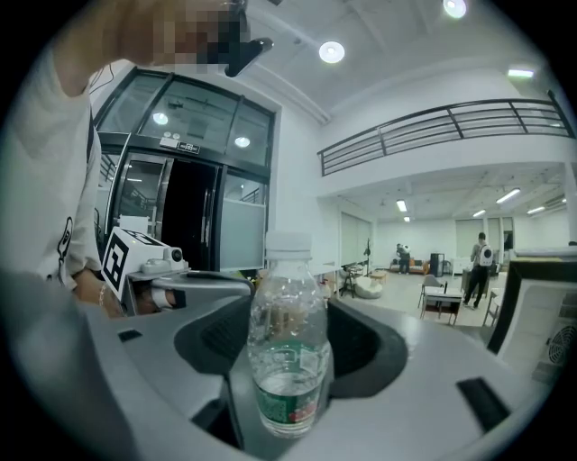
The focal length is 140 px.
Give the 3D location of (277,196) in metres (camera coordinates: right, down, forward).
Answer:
(-0.275, -0.677, 2.519)

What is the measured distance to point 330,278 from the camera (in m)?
2.746

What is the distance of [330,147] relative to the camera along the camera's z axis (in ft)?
10.089

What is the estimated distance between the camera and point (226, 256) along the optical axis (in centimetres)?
222.1

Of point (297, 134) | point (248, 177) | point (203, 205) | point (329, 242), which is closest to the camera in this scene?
point (203, 205)

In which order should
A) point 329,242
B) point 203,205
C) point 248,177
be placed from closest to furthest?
1. point 203,205
2. point 248,177
3. point 329,242

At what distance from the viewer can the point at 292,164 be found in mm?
2786

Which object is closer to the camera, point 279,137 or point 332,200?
point 279,137

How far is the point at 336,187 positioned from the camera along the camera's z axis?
283.2cm

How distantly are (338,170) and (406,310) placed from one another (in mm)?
3598

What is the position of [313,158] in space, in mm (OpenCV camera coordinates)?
(563, -1937, 3243)

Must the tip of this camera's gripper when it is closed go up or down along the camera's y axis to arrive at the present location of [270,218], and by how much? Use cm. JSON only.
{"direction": "up", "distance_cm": 32.1}

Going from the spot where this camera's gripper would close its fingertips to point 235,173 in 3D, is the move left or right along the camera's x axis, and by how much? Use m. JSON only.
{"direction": "left", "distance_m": 1.047}

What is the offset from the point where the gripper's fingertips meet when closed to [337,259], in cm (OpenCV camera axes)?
(138.1, 77.5, 377.9)

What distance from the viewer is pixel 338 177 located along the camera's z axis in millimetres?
2806

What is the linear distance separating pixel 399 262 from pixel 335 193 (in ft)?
18.018

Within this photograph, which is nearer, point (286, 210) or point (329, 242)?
point (286, 210)

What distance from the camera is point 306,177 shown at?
3.050 m

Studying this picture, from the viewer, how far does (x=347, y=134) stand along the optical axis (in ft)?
9.186

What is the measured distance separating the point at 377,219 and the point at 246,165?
6.880 metres

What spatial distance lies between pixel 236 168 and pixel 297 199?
1356 mm

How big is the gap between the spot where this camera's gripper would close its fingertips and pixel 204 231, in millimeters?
2731

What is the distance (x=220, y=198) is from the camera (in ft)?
6.739

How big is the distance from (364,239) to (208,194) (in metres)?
5.996

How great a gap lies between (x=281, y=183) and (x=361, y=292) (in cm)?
353.0

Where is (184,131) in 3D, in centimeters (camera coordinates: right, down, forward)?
(-184.2, -174.2, 162.9)

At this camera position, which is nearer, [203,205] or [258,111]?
[203,205]
